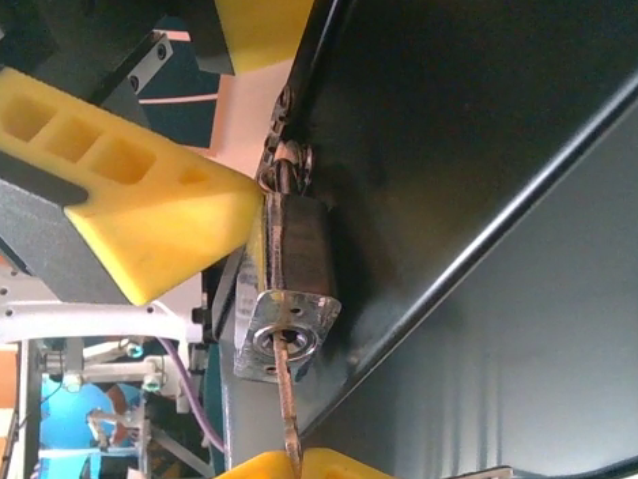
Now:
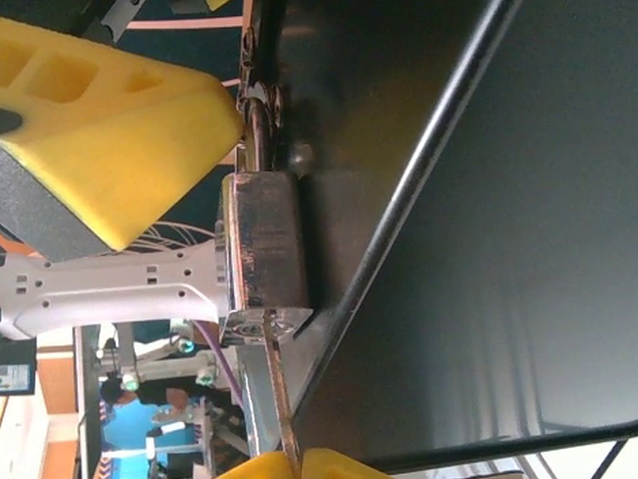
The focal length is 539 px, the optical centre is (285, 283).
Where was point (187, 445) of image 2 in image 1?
[122, 448]
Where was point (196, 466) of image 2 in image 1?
[131, 470]
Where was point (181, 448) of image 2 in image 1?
[116, 451]
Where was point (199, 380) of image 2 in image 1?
[145, 386]
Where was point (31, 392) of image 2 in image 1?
out of view
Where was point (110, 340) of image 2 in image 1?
[58, 342]
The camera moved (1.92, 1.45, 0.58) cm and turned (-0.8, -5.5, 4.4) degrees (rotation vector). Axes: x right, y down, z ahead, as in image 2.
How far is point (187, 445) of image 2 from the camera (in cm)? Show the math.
Match in image 1: (122, 448)
Lens distortion: small
Corrected for the turn = (122, 448) rotated by (0.8, 5.5, -4.4) degrees = (190, 446)
Shift in x = 190 - 187 = 3 px, too small to triangulate
Estimated depth ~ 350.3 cm
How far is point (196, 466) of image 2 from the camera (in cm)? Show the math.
Match in image 1: (131, 470)
Lens distortion: small
Corrected for the turn = (131, 470) rotated by (0.8, 5.5, -4.4) degrees = (200, 467)
Shift in x = 200 - 196 = 4 px, too small to triangulate
Estimated depth ~ 352.4 cm
